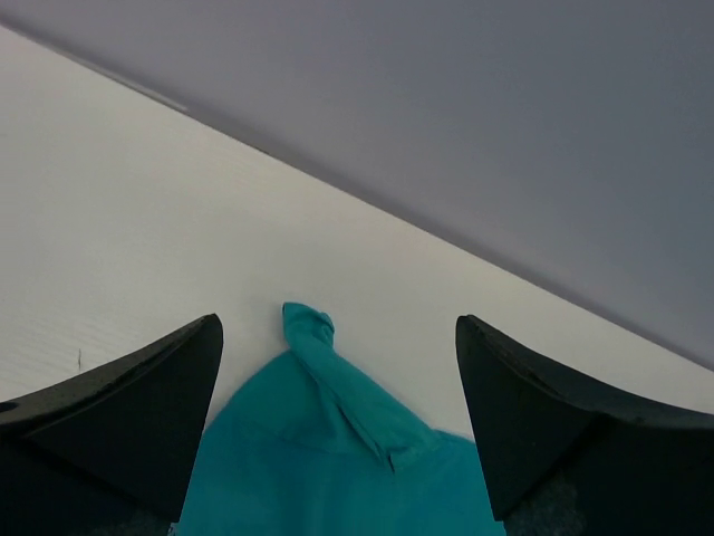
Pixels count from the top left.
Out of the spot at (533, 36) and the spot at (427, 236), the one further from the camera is the spot at (427, 236).
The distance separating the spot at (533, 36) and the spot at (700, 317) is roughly 31.5 cm.
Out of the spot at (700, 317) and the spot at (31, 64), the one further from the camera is the spot at (700, 317).
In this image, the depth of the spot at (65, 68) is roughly 30.1 cm.
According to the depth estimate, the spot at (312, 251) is 33.6 cm from the camera.
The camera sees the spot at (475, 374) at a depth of 12.6 cm.
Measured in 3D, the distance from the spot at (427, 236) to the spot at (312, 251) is 10.4 cm.
